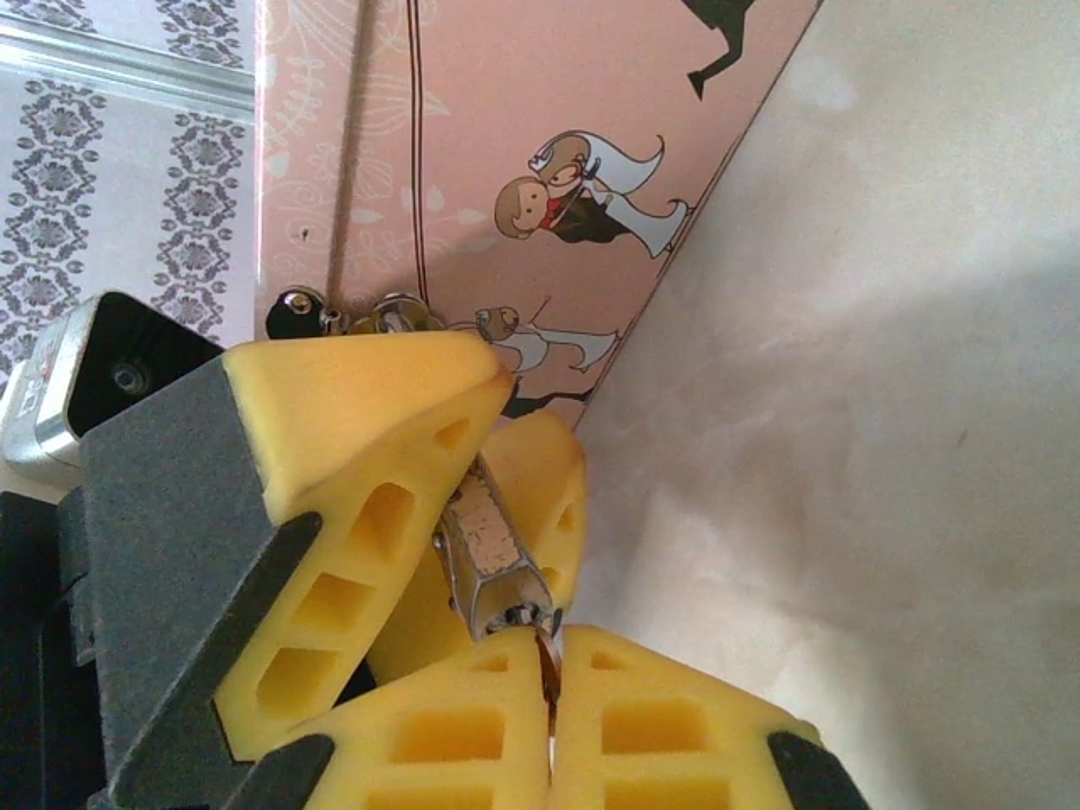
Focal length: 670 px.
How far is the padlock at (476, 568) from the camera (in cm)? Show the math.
Real size ≈ 1.3 cm
Edge pixels: (449, 583), (524, 544)
Size in the image = sqrt((524 - 449)^2 + (583 - 544)^2) = 85 px
Depth = focal length * real size / size in the image = 670 * 1.3 / 85 = 10.2 cm
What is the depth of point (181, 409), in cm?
9.1
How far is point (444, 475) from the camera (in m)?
0.10
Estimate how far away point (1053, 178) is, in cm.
7.0
